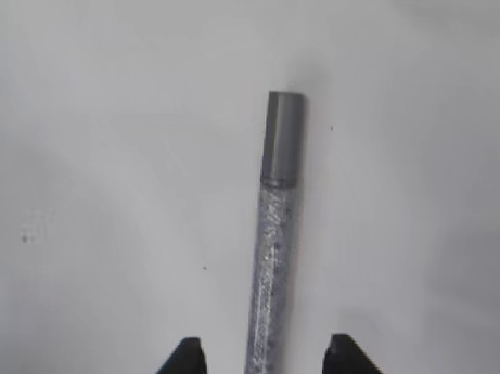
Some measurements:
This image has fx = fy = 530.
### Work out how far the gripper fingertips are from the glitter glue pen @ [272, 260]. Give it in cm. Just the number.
8.1

